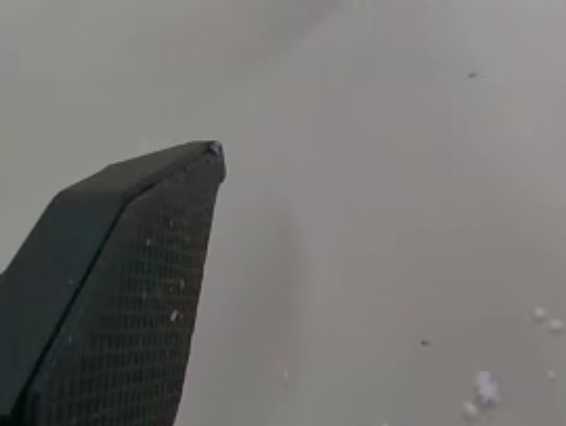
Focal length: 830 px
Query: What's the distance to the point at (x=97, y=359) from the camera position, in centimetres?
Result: Looking through the camera, the point at (x=97, y=359) is about 7.3 centimetres away.
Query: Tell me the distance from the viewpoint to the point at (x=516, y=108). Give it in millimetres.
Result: The point at (x=516, y=108) sits 182 millimetres from the camera.
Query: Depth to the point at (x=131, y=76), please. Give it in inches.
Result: The estimated depth of the point at (x=131, y=76) from the camera is 7.7 inches.
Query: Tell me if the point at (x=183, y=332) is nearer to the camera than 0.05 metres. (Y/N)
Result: N
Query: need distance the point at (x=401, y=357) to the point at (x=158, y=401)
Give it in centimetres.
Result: The straight-line distance between the point at (x=401, y=357) and the point at (x=158, y=401) is 7.7 centimetres.
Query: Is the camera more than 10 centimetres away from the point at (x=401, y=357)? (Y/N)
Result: Y
